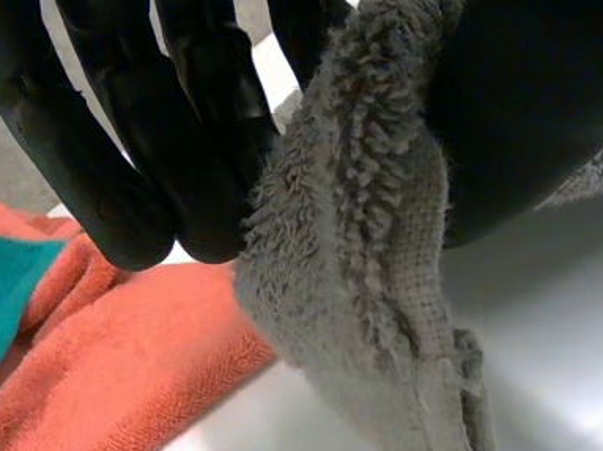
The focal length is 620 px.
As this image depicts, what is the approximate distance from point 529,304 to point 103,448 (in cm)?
16.9

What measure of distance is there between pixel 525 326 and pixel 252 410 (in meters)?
0.10

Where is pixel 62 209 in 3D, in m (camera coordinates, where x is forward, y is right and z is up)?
(0.594, -0.232, 0.015)

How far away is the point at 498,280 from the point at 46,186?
517 mm

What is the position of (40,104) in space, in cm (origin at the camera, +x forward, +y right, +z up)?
(11.9, -5.0, 2.3)

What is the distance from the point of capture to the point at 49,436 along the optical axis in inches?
10.42

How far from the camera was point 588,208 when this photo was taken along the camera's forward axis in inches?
7.87

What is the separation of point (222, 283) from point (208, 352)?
53mm

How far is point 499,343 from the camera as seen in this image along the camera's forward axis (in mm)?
182

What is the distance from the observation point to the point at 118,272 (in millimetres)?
356

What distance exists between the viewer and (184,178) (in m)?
0.12

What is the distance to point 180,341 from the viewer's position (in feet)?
0.90

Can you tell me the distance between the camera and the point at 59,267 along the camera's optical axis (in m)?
0.34

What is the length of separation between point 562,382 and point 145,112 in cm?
12.6

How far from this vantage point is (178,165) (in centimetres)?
12.4

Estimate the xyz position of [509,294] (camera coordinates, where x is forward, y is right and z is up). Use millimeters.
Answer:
(192, 64, -22)

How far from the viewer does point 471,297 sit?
199 mm

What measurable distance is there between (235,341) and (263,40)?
0.47 meters
